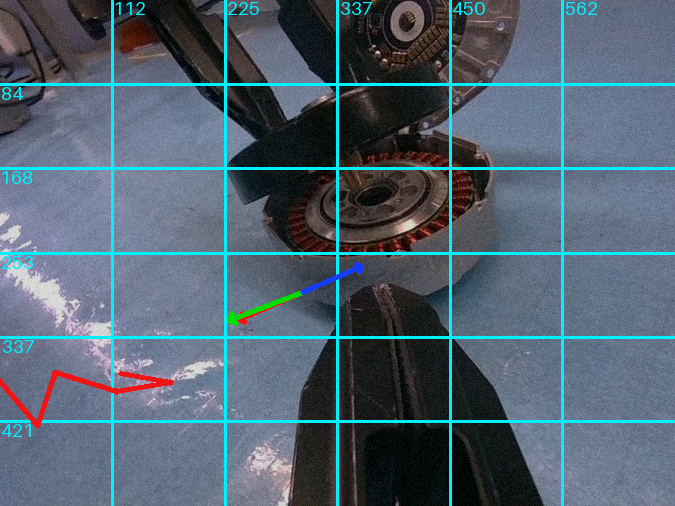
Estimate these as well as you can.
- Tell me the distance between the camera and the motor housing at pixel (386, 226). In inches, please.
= 6.2
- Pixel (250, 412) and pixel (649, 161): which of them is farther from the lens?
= pixel (649, 161)
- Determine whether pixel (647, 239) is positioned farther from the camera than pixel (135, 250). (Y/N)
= N.
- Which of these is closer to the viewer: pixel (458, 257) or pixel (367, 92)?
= pixel (367, 92)
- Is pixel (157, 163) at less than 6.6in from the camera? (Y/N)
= N.
